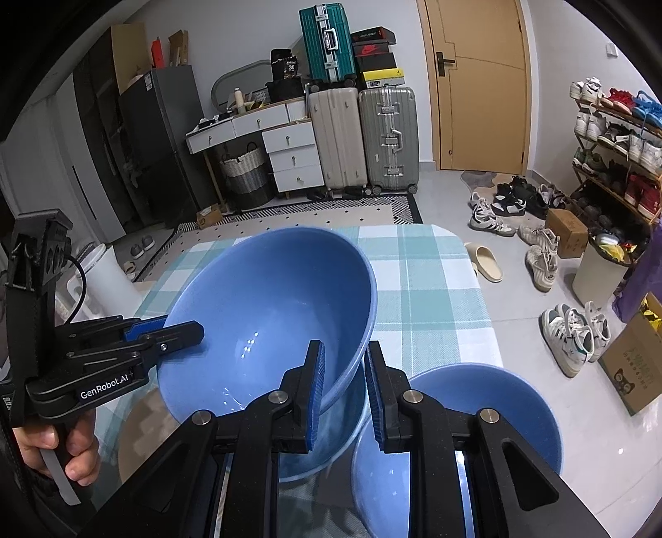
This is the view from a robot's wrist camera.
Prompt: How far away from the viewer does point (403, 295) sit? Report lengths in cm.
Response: Around 39.9 cm

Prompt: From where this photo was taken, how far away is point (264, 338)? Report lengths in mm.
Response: Around 221 mm

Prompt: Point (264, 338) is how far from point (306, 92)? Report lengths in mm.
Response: Around 1793 mm

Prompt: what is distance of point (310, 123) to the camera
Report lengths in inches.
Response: Around 58.6 in

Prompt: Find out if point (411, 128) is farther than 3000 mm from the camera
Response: No

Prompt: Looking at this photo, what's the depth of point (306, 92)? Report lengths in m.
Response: Around 1.363 m

